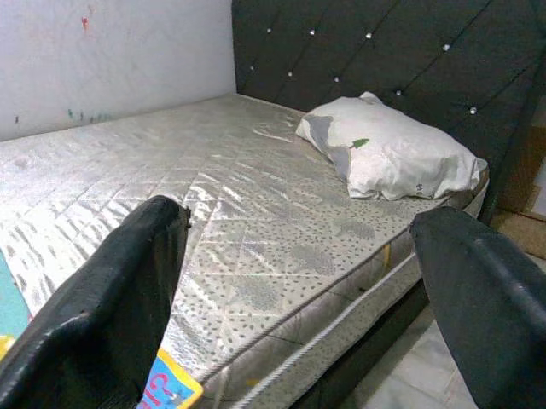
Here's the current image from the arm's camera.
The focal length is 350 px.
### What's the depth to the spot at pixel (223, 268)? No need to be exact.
I'd estimate 0.68 m.

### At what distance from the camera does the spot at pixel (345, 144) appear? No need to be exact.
I'd say 1.00 m.

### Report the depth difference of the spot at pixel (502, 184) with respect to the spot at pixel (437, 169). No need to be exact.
It's 0.29 m deeper.

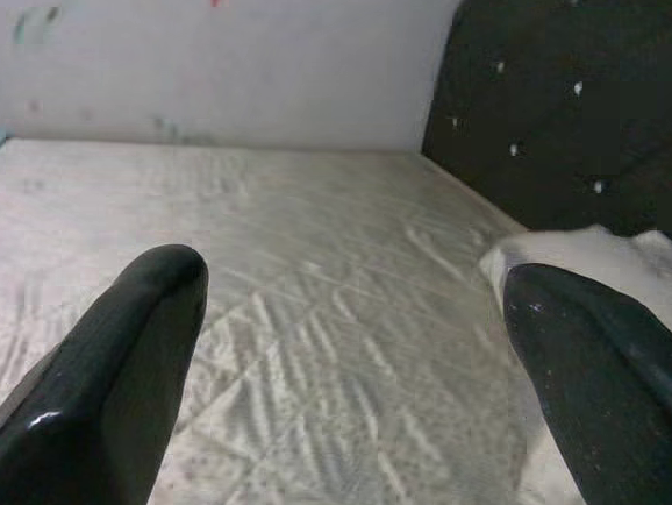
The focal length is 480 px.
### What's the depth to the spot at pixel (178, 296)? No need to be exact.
I'd estimate 0.08 m.

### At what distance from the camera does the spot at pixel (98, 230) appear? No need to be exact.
I'd say 0.84 m.

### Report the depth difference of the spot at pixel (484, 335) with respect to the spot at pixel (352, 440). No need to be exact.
It's 0.22 m deeper.

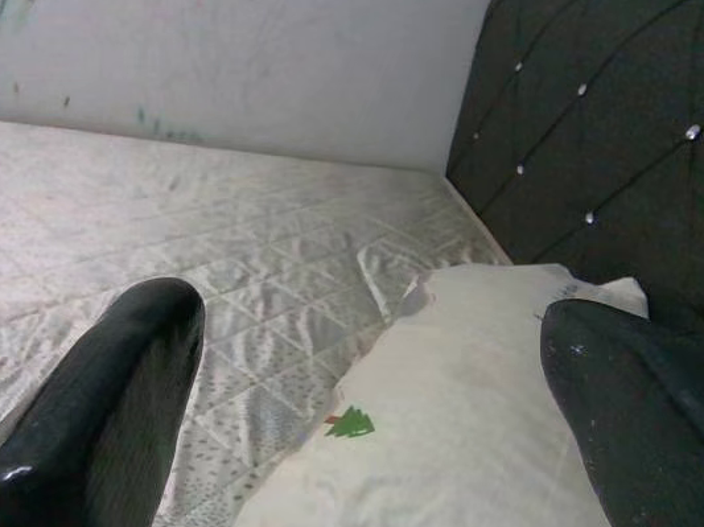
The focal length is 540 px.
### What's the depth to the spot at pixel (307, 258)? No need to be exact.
I'd estimate 0.96 m.

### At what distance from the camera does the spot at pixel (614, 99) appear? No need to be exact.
I'd say 0.82 m.

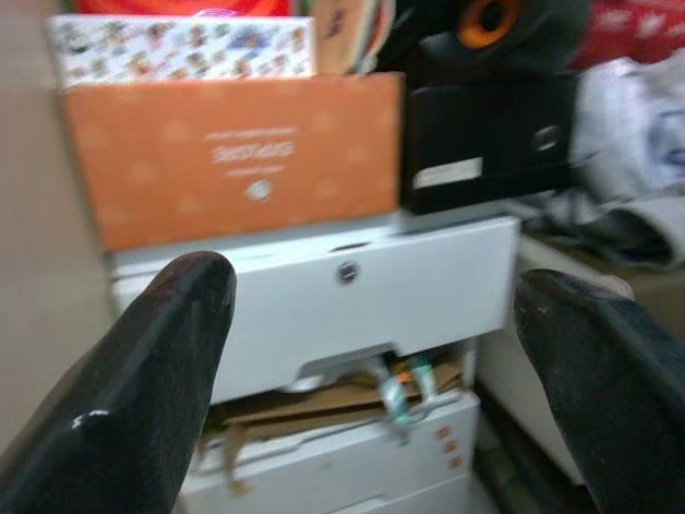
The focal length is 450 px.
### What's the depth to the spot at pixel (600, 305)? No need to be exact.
I'd estimate 0.07 m.

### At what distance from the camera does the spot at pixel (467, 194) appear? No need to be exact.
I'd say 0.44 m.

